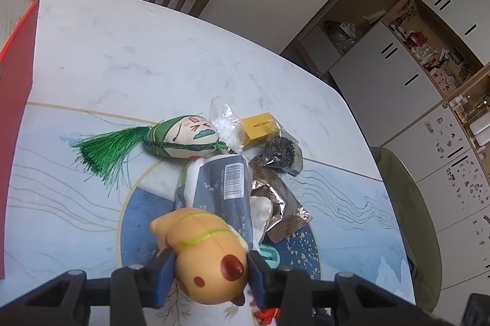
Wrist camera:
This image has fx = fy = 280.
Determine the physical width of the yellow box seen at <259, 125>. 3.6cm
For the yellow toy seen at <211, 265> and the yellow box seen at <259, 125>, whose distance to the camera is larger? The yellow box
